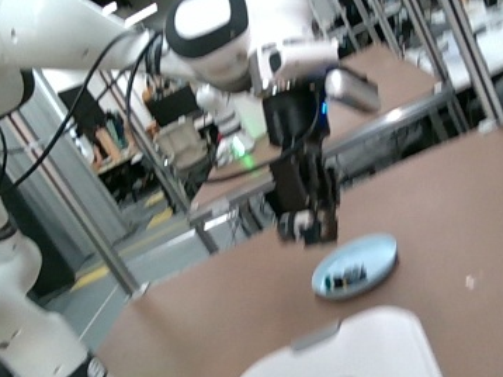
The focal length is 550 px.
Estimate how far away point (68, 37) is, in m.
0.701
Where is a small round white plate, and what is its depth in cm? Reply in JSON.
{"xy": [374, 252], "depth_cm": 111.0}
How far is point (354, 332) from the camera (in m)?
0.868
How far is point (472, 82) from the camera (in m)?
1.446
